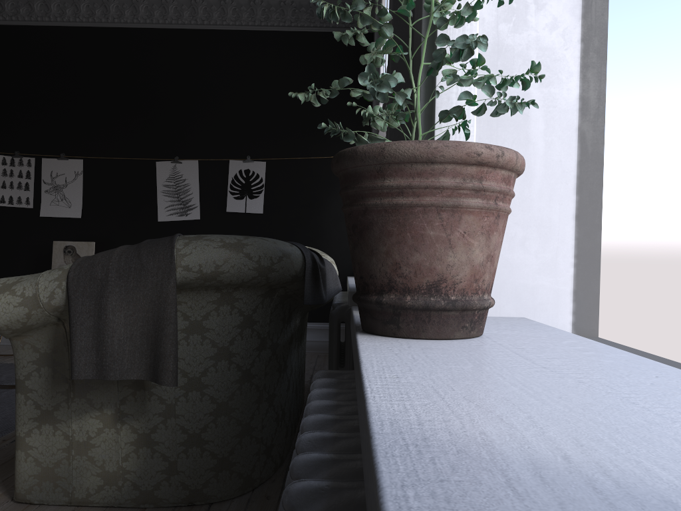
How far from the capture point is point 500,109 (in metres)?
1.09

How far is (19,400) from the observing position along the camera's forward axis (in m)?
2.43

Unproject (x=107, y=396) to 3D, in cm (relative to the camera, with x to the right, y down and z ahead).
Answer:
(-95, 53, 241)

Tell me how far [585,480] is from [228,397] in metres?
2.25

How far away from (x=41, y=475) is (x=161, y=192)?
14.7ft

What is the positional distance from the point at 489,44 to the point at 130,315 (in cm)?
155

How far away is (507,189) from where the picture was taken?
3.47 ft

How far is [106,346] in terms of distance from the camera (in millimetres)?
2163

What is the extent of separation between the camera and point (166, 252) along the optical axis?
221cm

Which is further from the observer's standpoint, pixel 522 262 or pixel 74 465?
pixel 74 465

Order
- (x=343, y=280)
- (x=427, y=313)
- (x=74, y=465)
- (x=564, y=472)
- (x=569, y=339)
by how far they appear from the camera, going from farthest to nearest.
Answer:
(x=343, y=280) → (x=74, y=465) → (x=569, y=339) → (x=427, y=313) → (x=564, y=472)

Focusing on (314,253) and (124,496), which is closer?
(124,496)

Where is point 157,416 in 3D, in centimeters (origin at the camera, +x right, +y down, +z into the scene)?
(-75, 61, 242)

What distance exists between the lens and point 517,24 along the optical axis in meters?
1.51

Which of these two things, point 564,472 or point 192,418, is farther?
point 192,418

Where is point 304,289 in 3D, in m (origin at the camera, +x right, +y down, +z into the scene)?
(-0.16, 0.10, 2.57)

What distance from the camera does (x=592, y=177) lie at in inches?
59.7

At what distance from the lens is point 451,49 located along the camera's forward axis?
1.05 meters

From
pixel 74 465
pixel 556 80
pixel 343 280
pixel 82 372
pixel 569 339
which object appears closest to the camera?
pixel 569 339

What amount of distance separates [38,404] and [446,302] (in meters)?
2.05

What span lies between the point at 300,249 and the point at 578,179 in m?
1.35

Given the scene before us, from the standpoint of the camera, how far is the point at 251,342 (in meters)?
2.58

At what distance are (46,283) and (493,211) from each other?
1798mm
